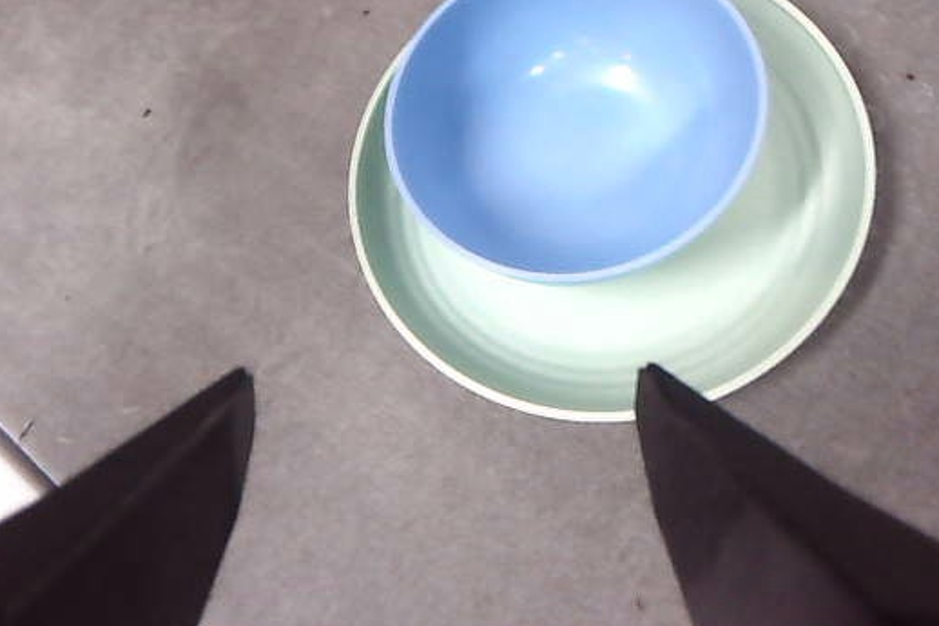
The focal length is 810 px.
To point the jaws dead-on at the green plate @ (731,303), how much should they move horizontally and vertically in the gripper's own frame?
right by 10.8cm, down by 7.6cm
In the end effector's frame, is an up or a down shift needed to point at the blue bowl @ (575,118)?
down
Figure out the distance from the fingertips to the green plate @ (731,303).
21.3cm
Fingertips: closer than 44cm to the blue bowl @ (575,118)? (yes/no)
yes
